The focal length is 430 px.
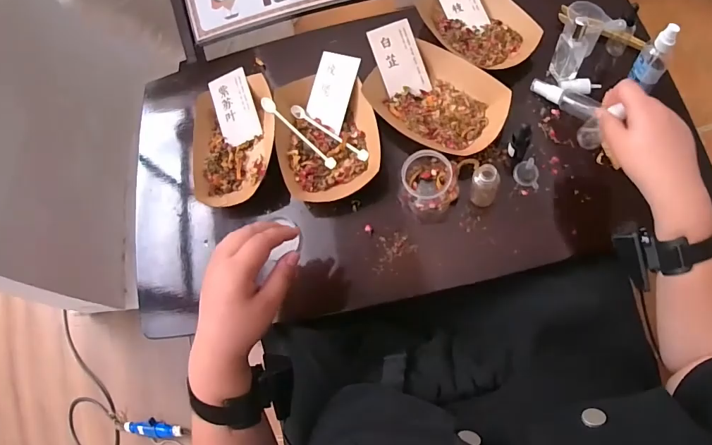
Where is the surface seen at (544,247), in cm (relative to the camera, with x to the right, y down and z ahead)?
(21.3, 3.1, 46.0)

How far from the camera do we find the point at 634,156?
329 mm

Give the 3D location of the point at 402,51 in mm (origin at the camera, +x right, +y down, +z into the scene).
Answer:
(55, -217, 521)

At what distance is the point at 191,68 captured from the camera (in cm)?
67.1

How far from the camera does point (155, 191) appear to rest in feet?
6.908

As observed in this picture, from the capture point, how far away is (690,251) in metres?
0.299

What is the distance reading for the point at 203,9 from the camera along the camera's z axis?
2.009ft

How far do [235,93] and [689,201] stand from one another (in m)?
0.555

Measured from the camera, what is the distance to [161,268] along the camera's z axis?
2.053 m

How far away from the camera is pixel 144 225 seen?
81.65 inches

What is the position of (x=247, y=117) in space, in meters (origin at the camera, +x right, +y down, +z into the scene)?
(-0.150, -0.137, 0.563)

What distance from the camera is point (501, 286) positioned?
51.4cm

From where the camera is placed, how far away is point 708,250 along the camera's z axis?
0.962ft
